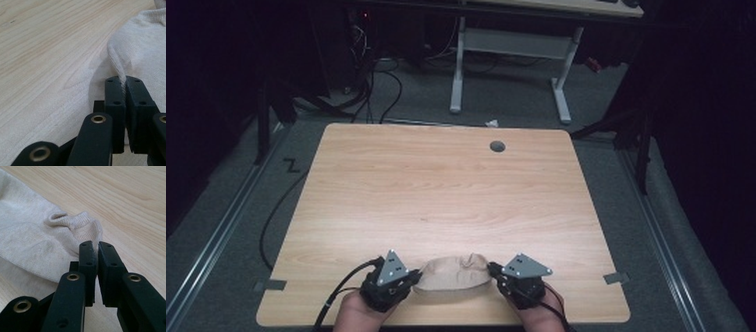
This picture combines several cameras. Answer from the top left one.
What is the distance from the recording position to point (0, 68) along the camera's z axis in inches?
7.04

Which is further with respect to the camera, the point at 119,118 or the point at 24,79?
the point at 24,79

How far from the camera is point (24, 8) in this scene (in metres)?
0.22

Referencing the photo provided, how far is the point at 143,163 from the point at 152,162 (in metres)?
0.06

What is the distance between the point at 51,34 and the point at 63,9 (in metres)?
0.04

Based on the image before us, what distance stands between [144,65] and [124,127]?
0.233 feet

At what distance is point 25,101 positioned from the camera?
0.523ft

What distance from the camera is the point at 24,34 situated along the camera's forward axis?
7.85 inches

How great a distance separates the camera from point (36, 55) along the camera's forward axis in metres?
0.18

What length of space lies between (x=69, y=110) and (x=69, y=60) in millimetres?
52

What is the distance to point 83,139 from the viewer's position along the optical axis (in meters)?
0.06

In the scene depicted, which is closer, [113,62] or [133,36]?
[113,62]

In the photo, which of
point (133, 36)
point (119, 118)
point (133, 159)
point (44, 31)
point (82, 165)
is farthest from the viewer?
point (44, 31)

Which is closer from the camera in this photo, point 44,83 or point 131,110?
point 131,110

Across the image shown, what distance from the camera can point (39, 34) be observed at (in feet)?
0.65

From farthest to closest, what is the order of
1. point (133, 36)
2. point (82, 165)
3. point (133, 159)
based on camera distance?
point (133, 36), point (133, 159), point (82, 165)

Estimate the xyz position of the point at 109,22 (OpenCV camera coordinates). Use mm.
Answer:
(30, -70, 202)

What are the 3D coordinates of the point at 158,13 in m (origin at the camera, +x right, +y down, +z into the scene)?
(0.073, -0.067, 0.163)

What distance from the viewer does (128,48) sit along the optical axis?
14.9 cm

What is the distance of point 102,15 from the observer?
0.21 metres

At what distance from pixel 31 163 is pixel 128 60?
0.349 feet

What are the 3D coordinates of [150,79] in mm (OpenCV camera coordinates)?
(48, -2, 122)

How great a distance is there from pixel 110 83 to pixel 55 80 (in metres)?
0.08
